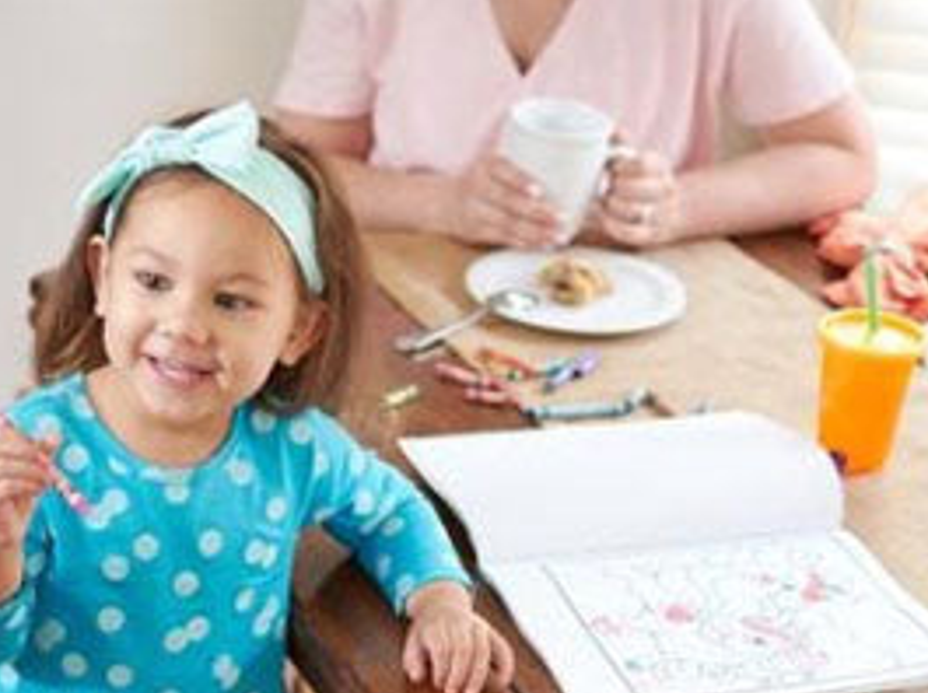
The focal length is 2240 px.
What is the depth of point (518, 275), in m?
1.913
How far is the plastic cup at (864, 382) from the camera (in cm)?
163.4
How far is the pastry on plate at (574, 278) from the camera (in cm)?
190.0
